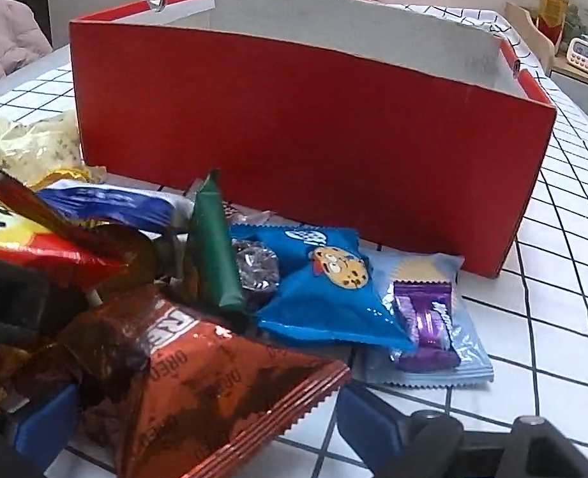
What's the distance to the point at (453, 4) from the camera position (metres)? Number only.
1.055
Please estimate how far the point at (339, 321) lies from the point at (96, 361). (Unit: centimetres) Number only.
10.1
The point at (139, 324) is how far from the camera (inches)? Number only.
4.8
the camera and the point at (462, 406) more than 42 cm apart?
Nope
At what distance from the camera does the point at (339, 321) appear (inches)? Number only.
7.4
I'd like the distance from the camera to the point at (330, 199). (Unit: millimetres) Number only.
270
